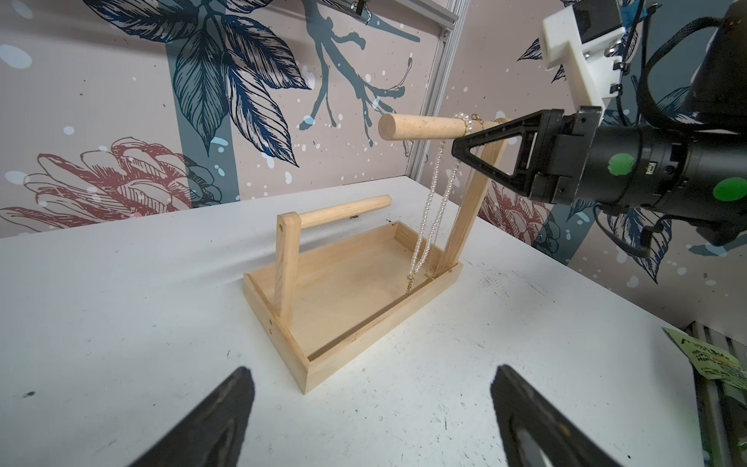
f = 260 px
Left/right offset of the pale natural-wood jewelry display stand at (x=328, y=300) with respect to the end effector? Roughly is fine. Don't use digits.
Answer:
Left by six centimetres
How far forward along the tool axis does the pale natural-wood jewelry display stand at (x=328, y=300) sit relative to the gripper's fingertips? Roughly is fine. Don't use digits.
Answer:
Twenty-two centimetres
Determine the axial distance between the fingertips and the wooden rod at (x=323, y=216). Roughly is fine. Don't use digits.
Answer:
Seventeen centimetres
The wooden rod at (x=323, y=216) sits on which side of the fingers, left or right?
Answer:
Left
